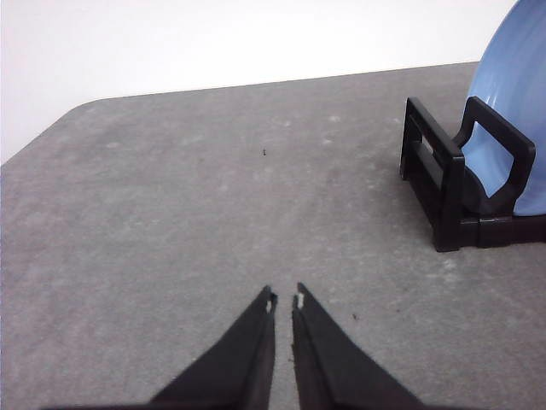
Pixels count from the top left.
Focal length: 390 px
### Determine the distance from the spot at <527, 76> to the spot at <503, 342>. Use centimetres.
Around 24.0 cm.

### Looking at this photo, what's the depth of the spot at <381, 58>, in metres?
Close to 0.684 m.

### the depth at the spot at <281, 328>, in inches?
Approximately 9.9 in.

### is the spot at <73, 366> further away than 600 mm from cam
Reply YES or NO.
NO.

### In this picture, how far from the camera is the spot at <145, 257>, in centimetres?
Roughly 32.6 cm.

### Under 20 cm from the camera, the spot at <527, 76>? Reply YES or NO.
NO.

